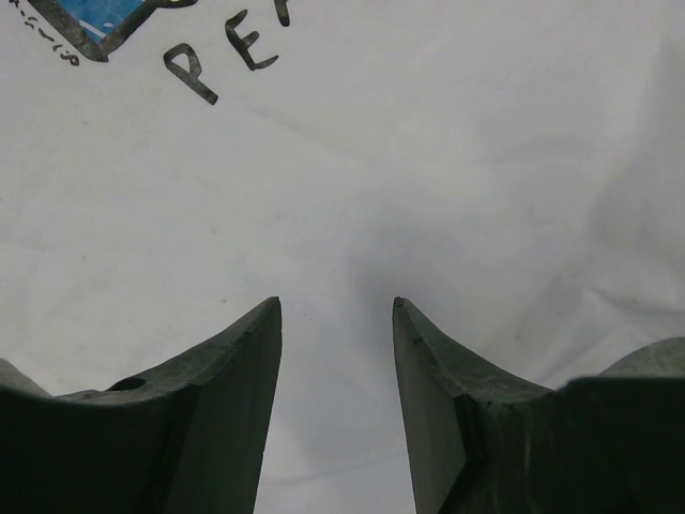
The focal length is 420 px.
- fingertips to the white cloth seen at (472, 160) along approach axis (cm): 9.1
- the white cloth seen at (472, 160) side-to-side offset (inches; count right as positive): 2.6
